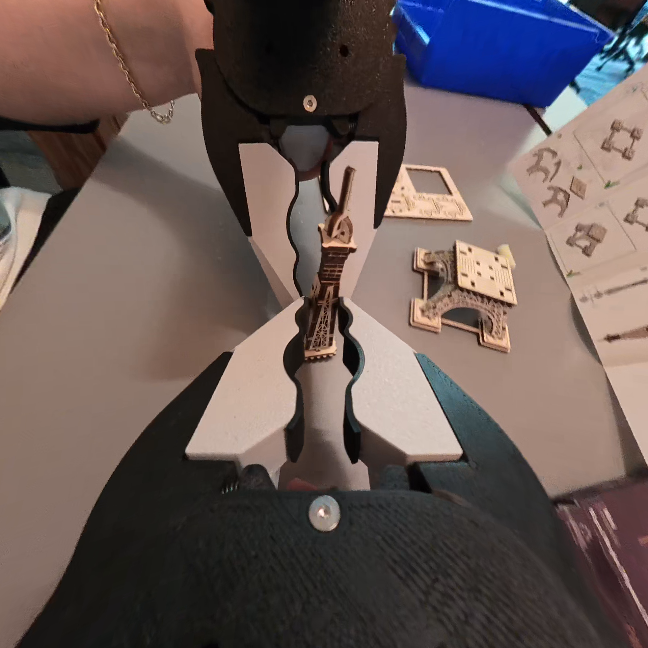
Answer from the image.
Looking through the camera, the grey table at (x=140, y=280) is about 0.195 metres away.
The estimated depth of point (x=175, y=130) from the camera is 0.286 metres.
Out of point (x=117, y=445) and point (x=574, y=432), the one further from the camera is point (x=574, y=432).
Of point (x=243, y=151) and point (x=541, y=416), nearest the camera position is point (x=243, y=151).
